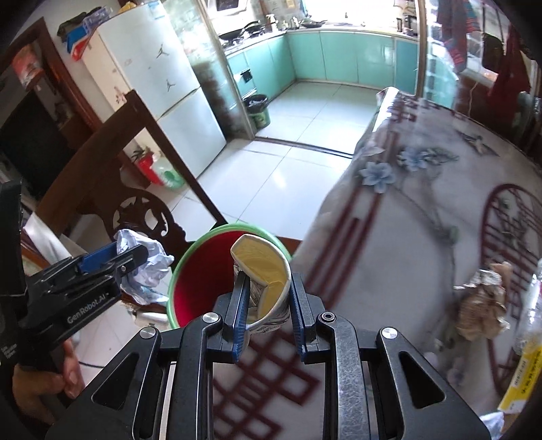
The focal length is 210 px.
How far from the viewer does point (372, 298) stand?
0.198 m

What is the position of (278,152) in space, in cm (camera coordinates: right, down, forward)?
(8.7, -53.4, 153.8)

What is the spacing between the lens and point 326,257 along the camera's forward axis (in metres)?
0.239

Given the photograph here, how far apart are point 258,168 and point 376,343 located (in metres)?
1.497

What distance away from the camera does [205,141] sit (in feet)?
5.063

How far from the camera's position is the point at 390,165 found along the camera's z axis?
0.288 m

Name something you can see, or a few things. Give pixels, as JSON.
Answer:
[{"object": "yellow box", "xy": [522, 382]}, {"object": "brown crumpled wrapper", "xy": [480, 304]}]

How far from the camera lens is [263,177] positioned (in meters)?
1.425

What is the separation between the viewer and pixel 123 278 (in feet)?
0.530

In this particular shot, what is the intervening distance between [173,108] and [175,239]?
3.715ft

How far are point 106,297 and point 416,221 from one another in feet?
1.097

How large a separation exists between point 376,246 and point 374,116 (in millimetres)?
350

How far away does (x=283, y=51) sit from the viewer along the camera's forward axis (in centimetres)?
185.0

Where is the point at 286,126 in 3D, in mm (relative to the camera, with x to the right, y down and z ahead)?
(172, -862, 1726)

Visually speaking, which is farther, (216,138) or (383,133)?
(216,138)

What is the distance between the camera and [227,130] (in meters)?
1.784

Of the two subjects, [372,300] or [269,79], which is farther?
[269,79]

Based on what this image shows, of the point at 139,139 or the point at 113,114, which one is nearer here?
the point at 113,114
